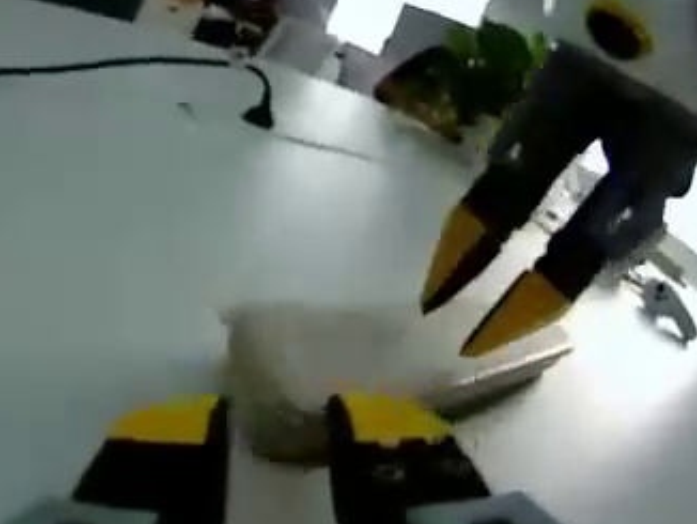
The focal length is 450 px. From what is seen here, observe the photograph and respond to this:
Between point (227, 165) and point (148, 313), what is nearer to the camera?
point (148, 313)

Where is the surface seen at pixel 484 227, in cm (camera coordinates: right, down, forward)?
(5.6, -1.3, 17.9)

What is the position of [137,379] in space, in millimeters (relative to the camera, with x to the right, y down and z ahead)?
(-71, 43, 139)

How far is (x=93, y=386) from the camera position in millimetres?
126

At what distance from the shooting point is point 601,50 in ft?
0.42

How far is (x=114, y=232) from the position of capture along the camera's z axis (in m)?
0.20

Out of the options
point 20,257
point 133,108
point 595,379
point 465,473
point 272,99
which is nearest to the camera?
point 465,473

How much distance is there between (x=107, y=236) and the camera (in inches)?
7.64

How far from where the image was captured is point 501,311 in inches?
6.58

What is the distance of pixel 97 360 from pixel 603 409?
0.31 metres

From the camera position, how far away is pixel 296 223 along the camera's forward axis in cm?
30.8

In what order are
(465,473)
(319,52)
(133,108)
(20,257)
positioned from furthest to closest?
(319,52) > (133,108) > (20,257) > (465,473)

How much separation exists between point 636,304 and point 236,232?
2.140 ft

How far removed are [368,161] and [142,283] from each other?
425 mm

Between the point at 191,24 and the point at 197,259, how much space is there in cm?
276.5

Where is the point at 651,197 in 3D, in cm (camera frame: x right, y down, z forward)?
(11.4, -1.9, 13.8)

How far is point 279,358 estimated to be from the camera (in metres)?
0.14

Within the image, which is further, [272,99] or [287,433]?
[272,99]

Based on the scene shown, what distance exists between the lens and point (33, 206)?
0.18 meters

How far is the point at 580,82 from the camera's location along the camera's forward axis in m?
0.16

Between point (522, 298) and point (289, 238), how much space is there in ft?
0.54

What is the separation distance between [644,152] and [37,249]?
0.25 meters
